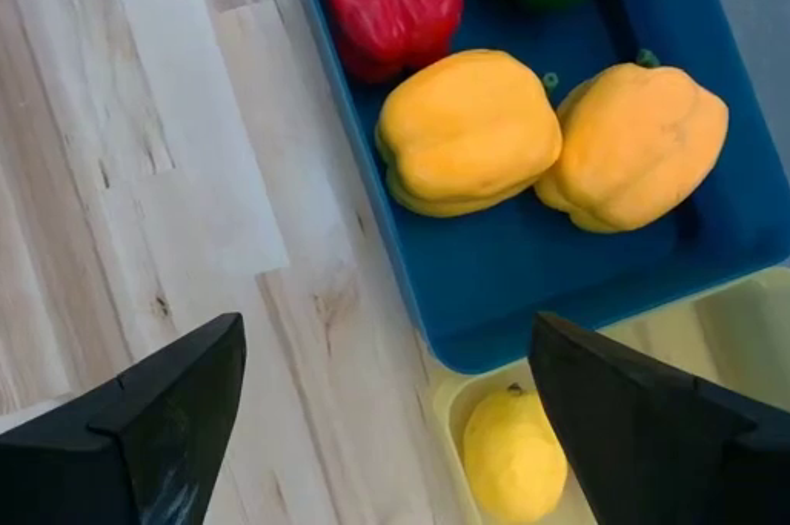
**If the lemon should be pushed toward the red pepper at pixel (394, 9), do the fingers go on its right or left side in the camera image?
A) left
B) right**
B

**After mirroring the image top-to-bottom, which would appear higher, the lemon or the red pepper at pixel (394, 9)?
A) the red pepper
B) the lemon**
B

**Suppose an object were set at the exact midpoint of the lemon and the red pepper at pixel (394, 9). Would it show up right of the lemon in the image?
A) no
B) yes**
A

